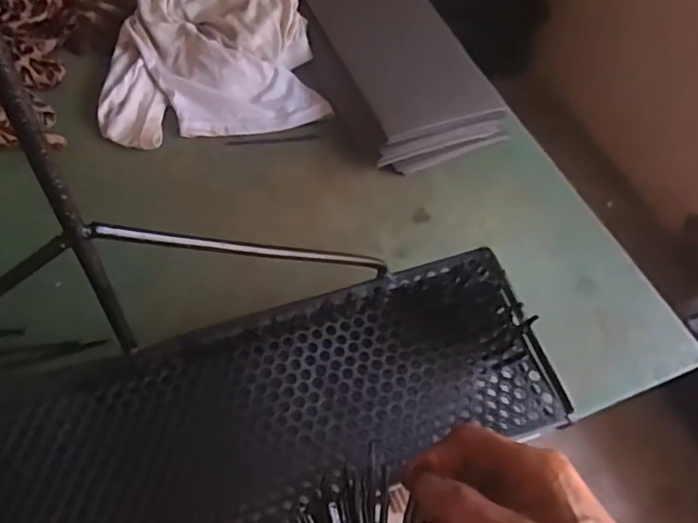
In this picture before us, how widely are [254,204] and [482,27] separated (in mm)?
1225

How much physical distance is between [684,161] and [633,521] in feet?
2.560

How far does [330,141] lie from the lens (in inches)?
25.12

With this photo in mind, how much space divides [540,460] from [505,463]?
19 mm

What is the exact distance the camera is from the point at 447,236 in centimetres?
61.8

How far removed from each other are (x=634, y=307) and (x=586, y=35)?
1130 mm

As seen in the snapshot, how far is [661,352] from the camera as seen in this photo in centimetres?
60.0

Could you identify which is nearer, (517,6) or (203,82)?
(203,82)

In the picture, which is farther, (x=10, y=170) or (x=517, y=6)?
(x=517, y=6)

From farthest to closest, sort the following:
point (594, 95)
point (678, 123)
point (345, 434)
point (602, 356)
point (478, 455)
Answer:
point (594, 95) → point (678, 123) → point (602, 356) → point (345, 434) → point (478, 455)

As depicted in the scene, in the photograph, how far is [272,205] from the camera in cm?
58.4

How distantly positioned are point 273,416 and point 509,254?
333mm

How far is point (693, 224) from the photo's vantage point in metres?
1.466

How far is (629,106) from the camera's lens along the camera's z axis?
4.874 feet

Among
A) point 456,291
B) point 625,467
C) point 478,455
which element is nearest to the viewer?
point 478,455

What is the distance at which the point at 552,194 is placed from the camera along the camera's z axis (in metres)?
0.663

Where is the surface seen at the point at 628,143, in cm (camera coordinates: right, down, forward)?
(66.9, -29.0, 152.9)

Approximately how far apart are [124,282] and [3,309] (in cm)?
11.4

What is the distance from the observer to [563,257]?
0.641 meters

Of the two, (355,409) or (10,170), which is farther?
(10,170)

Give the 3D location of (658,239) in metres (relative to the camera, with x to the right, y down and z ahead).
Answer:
(0.724, -0.056, 1.509)

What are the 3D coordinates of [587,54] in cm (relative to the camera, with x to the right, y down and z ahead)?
(58.1, -52.1, 154.0)

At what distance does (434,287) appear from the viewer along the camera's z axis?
0.477 meters
